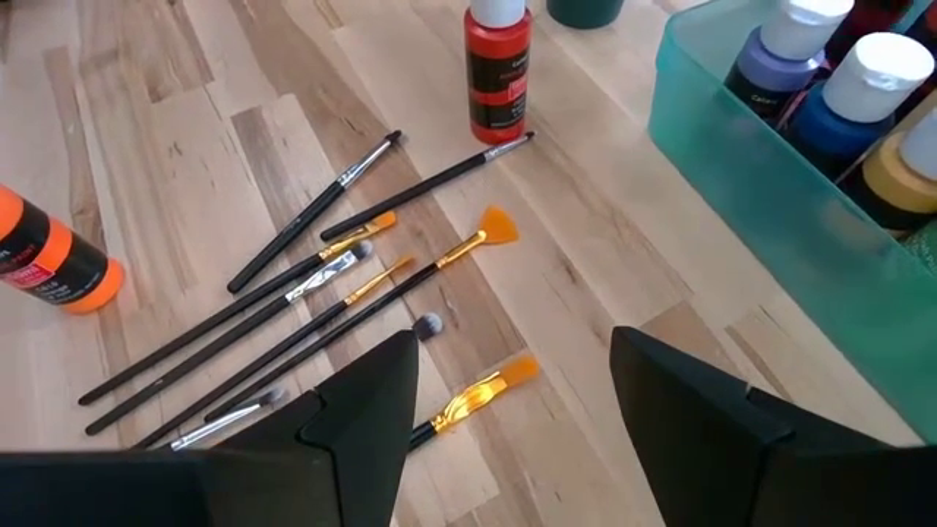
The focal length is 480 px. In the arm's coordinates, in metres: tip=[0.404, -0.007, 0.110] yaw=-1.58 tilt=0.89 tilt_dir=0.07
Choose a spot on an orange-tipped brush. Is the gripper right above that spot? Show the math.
Orange-tipped brush: pixel (521, 371)
Going straight down, the gripper lands at: (527, 438)
Gap right in the picture ≈ -0.001 m
Gap up in the picture ≈ 0.029 m
Picture right, in the arm's axes = (cos(yaw), sin(yaw)) = (cos(-1.58), sin(-1.58)) = (-0.009, -1.000)
Picture up, in the arm's axes = (-sin(yaw), cos(yaw)) = (1.000, -0.009)
Move = gap right × picture right + gap up × picture up = -0.001 × (-0.009, -1.000) + 0.029 × (1.000, -0.009) = (0.029, 0.001) m
Target = tip + move = (0.404, -0.007) + (0.029, 0.001) = (0.433, -0.006) m
Distance to move = √(0.029² + 0.001²) = 0.029 m
Lined up (within 0.02 m)? 0.029 ≥ 0.02, so no
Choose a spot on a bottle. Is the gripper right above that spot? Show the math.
Bottle: pixel (486, 56)
Going straight down, the gripper lands at: (527, 438)
Gap right in the picture ≈ -0.012 m
Gap up in the picture ≈ 0.170 m
Picture right, in the arm's axes = (cos(yaw), sin(yaw)) = (cos(-1.58), sin(-1.58)) = (-0.009, -1.000)
Picture up, in the arm's axes = (-sin(yaw), cos(yaw)) = (1.000, -0.009)
Move = gap right × picture right + gap up × picture up = -0.012 × (-0.009, -1.000) + 0.170 × (1.000, -0.009) = (0.170, 0.010) m
Target = tip + move = (0.404, -0.007) + (0.170, 0.010) = (0.574, 0.003) m
Distance to move = √(0.170² + 0.010²) = 0.170 m
Lined up (within 0.02 m)? 0.170 ≥ 0.02, so no
